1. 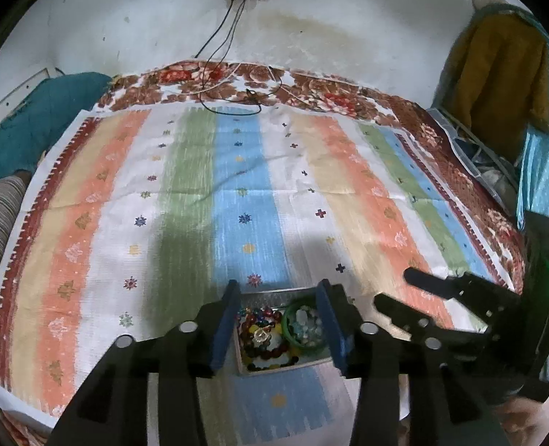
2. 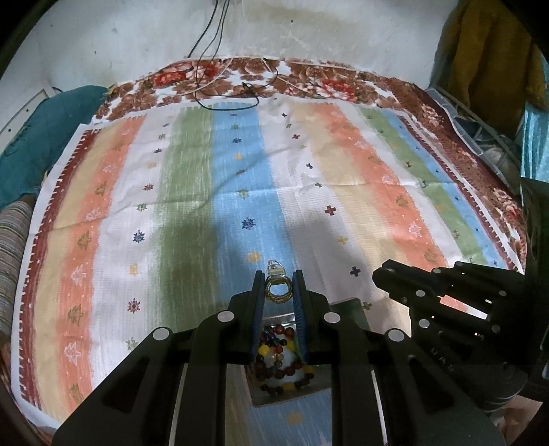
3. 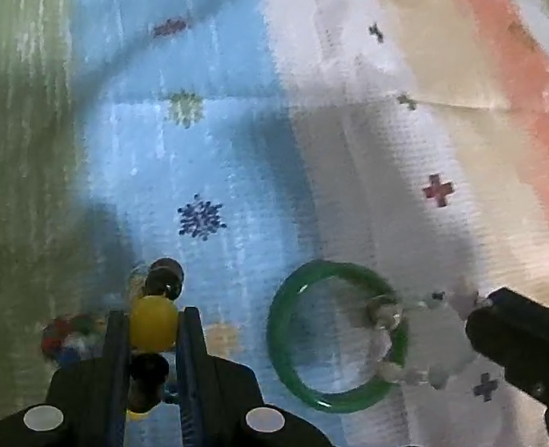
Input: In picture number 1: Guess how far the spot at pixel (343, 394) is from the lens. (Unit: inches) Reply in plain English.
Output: It's 8.5 inches away.
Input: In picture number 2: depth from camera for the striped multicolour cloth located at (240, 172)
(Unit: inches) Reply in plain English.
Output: The depth is 15.5 inches.
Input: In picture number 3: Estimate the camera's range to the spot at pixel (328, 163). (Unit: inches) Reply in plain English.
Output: 10.4 inches from the camera.
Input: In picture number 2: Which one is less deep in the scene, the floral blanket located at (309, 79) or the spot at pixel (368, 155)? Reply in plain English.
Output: Should be the spot at pixel (368, 155).
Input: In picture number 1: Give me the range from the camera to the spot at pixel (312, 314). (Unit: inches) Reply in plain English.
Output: It's 11.5 inches away.
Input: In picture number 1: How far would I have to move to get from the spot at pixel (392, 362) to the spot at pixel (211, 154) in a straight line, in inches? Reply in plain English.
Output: Straight line: 19.6 inches.
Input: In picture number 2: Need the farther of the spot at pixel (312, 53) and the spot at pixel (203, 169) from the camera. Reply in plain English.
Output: The spot at pixel (312, 53) is further away.
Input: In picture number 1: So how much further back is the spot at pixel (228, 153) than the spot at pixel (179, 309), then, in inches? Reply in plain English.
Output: The gap is 9.0 inches.
